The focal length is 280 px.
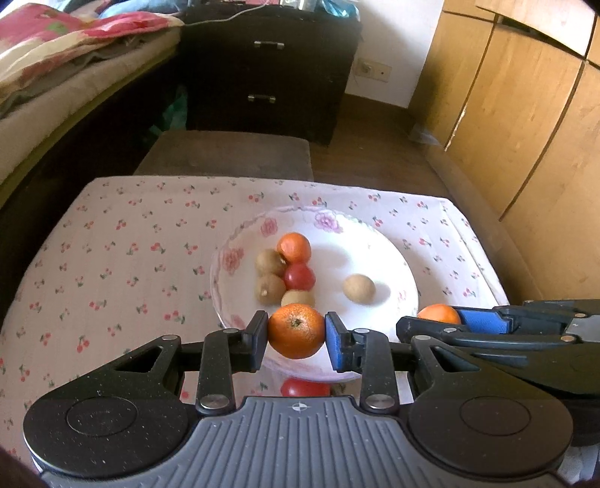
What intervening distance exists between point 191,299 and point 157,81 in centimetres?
66.0

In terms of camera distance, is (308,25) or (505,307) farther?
(308,25)

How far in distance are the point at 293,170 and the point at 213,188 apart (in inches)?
5.15

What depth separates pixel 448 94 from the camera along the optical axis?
90.0 centimetres

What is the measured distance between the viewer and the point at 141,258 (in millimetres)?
261

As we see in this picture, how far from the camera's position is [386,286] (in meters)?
0.268

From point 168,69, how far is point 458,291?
870 mm

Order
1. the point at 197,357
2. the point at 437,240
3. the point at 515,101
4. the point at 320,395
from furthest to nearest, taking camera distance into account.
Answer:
the point at 515,101 > the point at 437,240 > the point at 320,395 > the point at 197,357

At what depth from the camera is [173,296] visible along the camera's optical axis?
0.788 feet

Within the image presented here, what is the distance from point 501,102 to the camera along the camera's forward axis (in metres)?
0.629

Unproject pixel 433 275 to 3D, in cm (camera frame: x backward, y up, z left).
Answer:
(-30.7, -2.5, -16.1)

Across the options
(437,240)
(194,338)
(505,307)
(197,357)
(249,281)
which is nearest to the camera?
(197,357)

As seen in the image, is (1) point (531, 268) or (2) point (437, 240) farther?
(1) point (531, 268)

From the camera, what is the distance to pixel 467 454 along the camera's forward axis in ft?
0.124

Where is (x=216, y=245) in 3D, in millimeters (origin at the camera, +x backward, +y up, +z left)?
(-291, 9, 88)

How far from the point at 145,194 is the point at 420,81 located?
1.334 metres

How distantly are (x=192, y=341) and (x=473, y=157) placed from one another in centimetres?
101.3

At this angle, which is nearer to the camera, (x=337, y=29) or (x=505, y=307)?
(x=505, y=307)

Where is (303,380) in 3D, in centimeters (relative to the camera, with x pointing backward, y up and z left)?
(-19.0, -9.2, -0.4)

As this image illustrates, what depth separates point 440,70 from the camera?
0.921 m

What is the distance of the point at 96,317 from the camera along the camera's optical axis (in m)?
0.205

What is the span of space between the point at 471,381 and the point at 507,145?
913 millimetres

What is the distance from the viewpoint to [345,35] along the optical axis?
0.687 m
